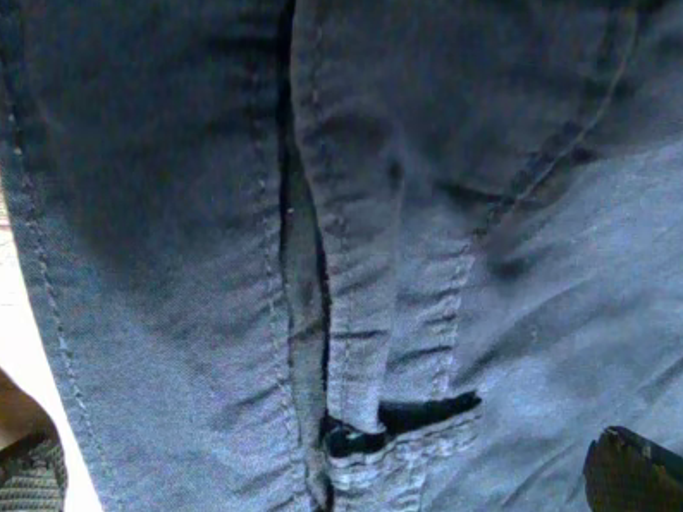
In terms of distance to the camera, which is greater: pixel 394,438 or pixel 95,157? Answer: Pixel 394,438
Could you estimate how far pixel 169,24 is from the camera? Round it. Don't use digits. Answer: Seven centimetres
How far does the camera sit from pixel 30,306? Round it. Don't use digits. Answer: Eight centimetres
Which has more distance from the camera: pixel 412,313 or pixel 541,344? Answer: Pixel 541,344
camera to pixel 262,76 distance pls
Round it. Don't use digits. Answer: Eight centimetres
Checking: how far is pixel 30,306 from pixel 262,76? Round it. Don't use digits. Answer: Five centimetres
